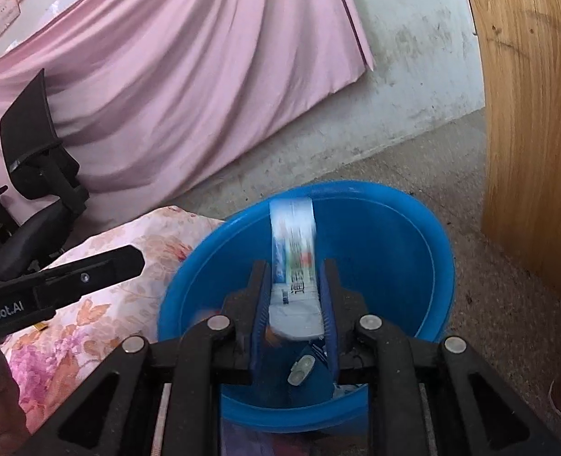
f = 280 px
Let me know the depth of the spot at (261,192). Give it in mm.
Approx. 1234 mm
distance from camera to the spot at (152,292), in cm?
Approx. 25.3 cm
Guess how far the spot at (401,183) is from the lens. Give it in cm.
Approx. 100.9 cm
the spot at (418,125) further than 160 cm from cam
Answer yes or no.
No
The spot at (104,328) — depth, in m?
Approx. 0.194 m
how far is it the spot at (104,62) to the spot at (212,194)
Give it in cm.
Approx. 73.5 cm
